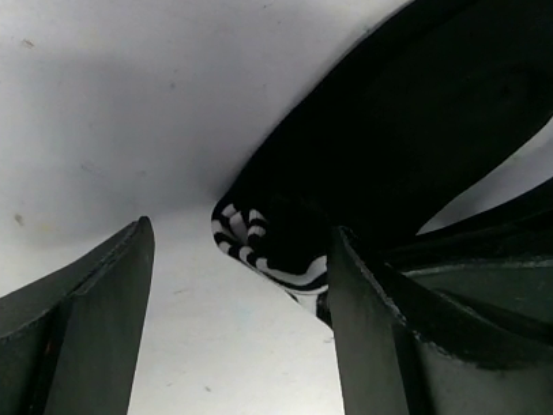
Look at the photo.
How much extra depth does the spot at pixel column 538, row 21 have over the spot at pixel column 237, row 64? 2.0 cm
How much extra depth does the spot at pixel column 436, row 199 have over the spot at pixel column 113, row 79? 6.9 cm
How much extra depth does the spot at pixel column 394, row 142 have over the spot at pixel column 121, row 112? 3.3 cm
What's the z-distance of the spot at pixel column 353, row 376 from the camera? 11.2 cm
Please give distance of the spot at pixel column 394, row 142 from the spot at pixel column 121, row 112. 8.2 cm
